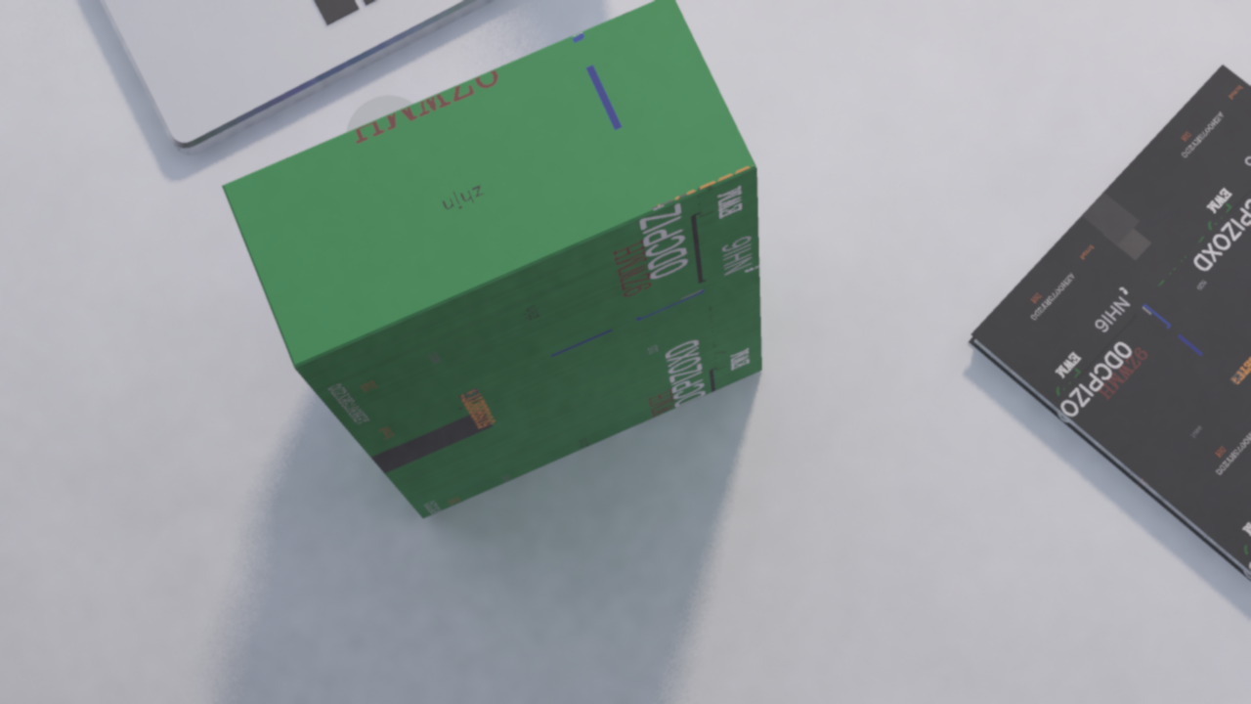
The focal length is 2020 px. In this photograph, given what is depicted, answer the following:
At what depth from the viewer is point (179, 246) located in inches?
34.39

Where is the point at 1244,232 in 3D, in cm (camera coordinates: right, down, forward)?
(25.4, -4.9, 82.9)

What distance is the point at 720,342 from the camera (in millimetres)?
775

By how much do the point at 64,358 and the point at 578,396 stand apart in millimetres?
244

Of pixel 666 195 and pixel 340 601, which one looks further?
pixel 340 601

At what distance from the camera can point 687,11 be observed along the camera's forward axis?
2.910 ft

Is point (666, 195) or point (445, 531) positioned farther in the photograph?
point (445, 531)

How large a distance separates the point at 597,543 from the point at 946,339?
0.548 feet

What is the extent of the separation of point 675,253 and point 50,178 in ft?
1.166

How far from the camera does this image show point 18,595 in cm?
83.6

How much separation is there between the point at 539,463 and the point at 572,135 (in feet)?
0.770

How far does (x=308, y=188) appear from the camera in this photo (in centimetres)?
62.4

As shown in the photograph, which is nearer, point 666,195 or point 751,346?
point 666,195

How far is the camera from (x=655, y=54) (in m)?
0.628

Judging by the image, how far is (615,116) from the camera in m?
0.624

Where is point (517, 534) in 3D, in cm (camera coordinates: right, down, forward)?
(-4.4, 7.5, 82.8)

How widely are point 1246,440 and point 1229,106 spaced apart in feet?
0.470

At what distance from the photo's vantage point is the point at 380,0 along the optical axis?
2.906 ft

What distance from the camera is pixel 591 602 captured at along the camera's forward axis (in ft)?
2.684

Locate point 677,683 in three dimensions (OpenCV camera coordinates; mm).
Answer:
(21, 132, 807)

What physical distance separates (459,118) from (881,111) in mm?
291
